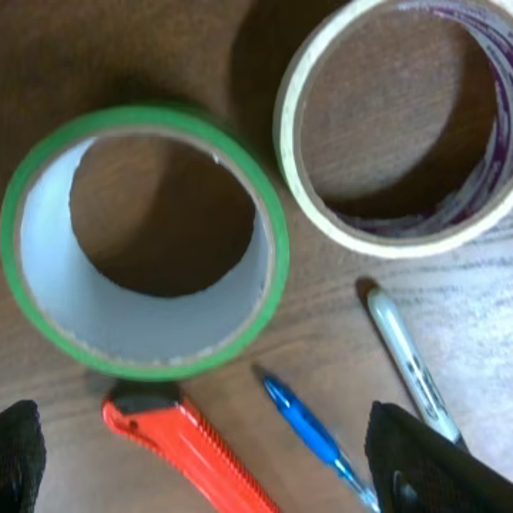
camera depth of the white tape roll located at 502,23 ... 142 mm.
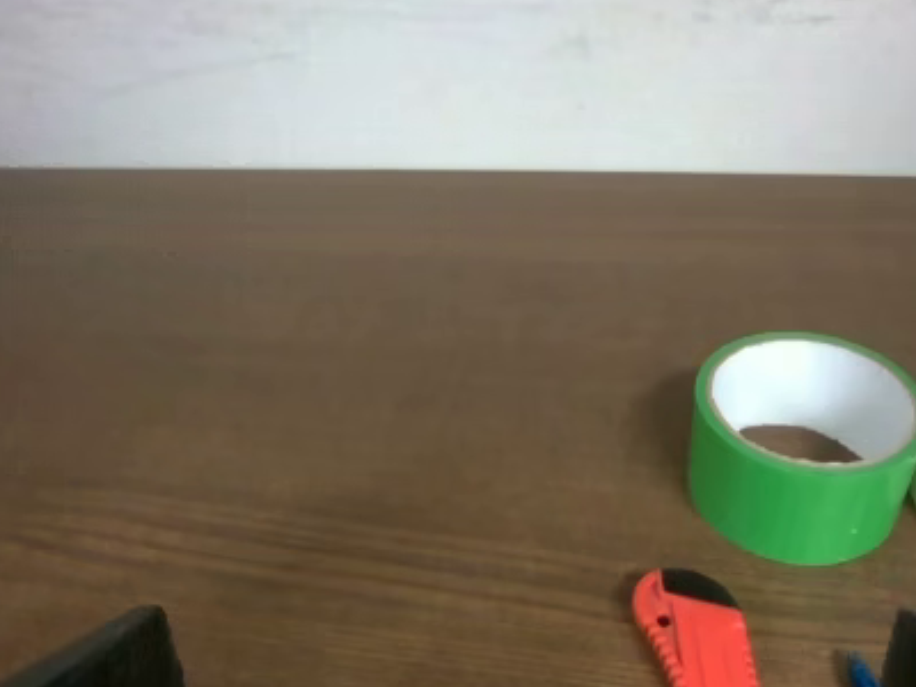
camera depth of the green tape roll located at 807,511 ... 273 mm.
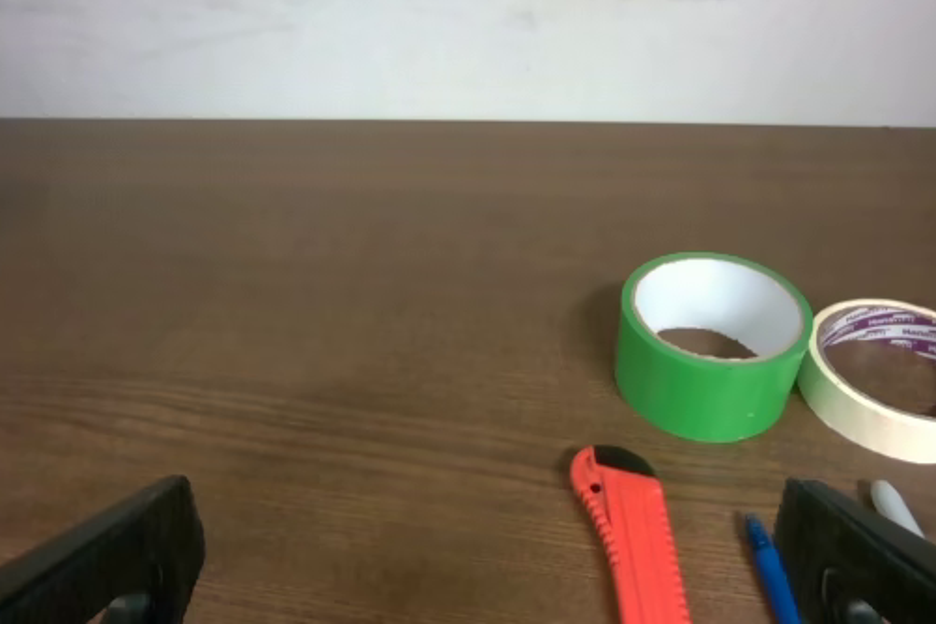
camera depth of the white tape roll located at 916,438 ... 268 mm.
